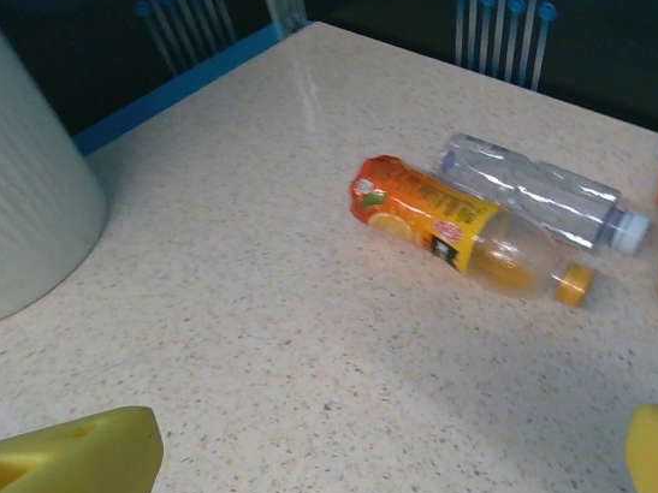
<question>which way should the orange-juice bottle at pixel [437, 219] move sideways to be horizontally centered in the image? choose one please.
(A) right
(B) left</question>
<answer>B</answer>
<question>Will the fingertips go beyond the orange-juice bottle at pixel [437, 219] if the gripper is pushed forward 40cm?
(A) Yes
(B) No</question>
<answer>A</answer>
